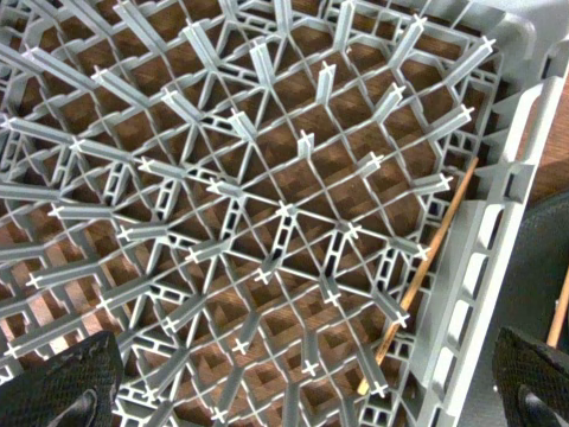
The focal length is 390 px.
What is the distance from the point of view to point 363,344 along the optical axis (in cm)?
36.1

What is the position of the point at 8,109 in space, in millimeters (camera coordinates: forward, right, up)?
(379, -257, 97)

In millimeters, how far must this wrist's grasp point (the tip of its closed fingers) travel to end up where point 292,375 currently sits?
298

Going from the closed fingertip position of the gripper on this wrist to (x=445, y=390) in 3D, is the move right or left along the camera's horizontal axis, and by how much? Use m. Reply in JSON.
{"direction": "right", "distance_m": 0.116}

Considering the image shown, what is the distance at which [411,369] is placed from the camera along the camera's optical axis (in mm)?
342

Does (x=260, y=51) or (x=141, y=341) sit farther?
(x=141, y=341)

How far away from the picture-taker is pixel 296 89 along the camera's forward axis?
1.197 ft

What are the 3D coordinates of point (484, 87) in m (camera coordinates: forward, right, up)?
(0.346, 0.187, 0.118)

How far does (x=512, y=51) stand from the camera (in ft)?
1.06

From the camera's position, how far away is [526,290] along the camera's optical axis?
355mm

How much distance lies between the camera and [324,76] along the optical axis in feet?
1.01

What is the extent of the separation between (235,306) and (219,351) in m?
0.04

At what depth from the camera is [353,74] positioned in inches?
14.18

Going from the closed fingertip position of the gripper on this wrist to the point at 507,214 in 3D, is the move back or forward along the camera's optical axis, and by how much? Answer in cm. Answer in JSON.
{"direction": "forward", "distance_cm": 17.0}

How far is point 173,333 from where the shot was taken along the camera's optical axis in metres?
0.37

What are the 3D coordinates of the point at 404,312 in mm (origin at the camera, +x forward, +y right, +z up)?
(322, 103, -85)

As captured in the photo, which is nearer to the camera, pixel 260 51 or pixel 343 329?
pixel 260 51

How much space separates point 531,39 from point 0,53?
430 mm

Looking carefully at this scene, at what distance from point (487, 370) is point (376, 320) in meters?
0.12

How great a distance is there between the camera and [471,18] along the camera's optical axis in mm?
330

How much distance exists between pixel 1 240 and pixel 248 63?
0.942 feet

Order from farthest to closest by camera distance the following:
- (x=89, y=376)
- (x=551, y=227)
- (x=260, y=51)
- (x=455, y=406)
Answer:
1. (x=551, y=227)
2. (x=260, y=51)
3. (x=455, y=406)
4. (x=89, y=376)

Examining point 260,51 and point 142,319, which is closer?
point 260,51

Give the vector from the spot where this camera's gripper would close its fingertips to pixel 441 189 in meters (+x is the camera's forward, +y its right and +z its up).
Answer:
(0.213, 0.123, 0.054)

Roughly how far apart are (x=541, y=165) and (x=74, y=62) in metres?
0.46

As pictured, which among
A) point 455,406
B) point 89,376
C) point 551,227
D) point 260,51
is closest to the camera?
point 89,376

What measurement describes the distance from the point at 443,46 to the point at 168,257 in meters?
0.33
